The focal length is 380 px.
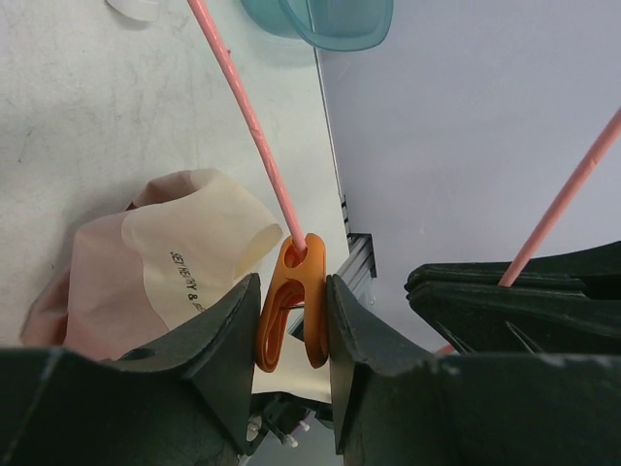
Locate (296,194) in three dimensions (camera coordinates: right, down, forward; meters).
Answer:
(-0.016, -0.056, 0.498)

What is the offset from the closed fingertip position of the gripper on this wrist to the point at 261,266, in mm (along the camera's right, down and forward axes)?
(-50, 17, 295)

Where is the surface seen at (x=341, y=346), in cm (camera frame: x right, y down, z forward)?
(0.7, 2.3, 7.9)

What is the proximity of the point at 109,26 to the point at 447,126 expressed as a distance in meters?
0.446

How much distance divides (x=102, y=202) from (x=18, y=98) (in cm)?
8.0

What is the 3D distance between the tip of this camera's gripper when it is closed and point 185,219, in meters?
0.086

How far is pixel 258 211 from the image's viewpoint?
0.217 m

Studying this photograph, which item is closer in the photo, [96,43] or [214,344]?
[214,344]

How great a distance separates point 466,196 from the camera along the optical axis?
586 millimetres

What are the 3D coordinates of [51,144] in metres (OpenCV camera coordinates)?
(-0.167, -0.061, 0.246)

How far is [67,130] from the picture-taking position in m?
0.253

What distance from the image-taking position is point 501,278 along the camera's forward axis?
15.4cm

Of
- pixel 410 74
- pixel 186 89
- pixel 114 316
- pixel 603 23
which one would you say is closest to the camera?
pixel 114 316

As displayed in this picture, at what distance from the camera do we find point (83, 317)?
0.232 meters

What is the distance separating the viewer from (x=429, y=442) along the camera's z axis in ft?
0.107

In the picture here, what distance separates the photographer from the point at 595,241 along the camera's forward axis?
522 mm

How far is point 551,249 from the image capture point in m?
0.555

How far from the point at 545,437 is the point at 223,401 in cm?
6.3

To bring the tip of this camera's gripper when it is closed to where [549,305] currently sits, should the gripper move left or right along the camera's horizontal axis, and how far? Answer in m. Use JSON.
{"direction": "right", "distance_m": 0.096}

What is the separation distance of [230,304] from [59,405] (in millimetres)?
75

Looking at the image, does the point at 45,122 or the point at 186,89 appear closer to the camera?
the point at 45,122

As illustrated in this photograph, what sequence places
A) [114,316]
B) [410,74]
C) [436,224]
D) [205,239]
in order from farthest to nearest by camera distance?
1. [436,224]
2. [410,74]
3. [114,316]
4. [205,239]

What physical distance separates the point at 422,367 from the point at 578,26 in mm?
563

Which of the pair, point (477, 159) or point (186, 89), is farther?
point (477, 159)

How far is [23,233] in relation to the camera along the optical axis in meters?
0.236

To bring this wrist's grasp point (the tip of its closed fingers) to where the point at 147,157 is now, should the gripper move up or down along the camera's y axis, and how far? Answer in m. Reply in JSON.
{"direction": "up", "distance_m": 0.082}

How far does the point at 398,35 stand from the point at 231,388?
0.561 metres
